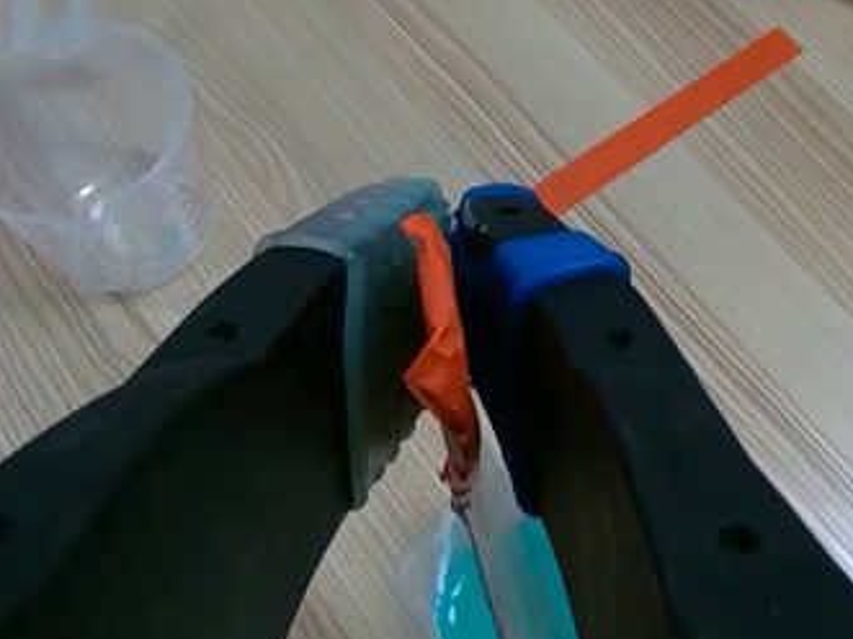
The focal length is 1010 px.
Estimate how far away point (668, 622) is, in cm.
6.1
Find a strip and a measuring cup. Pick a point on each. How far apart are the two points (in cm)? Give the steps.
Strip: at (771, 50), depth ≈ 51.6 cm
Measuring cup: at (65, 145), depth ≈ 46.0 cm
Difference in the image plane ≈ 33.9 cm
Depth difference = 51.6 − 46.0 = 5.6 cm
Distance = √(difference in the image plane² + depth difference²) = √(33.9² + 5.6²) = 34.4 cm
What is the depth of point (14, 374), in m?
0.427
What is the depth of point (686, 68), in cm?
51.1
